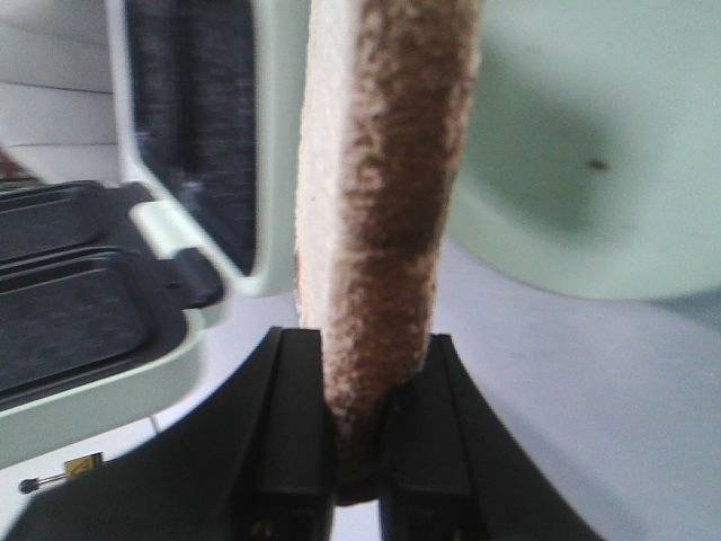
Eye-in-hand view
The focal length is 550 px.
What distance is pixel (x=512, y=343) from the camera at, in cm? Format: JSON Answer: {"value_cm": 21}
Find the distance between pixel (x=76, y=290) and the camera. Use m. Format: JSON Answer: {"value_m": 0.30}
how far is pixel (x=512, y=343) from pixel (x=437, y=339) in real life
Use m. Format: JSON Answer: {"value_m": 0.11}
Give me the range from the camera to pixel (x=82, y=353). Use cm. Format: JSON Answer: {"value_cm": 25}
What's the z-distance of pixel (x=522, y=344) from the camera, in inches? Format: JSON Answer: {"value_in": 8}
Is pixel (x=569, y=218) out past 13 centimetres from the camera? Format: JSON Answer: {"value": true}
